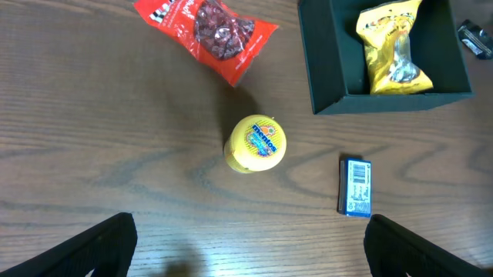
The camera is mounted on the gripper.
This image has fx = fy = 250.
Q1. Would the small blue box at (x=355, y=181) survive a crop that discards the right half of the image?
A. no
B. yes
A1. A.

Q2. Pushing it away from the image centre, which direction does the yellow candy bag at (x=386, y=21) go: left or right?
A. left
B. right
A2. B.

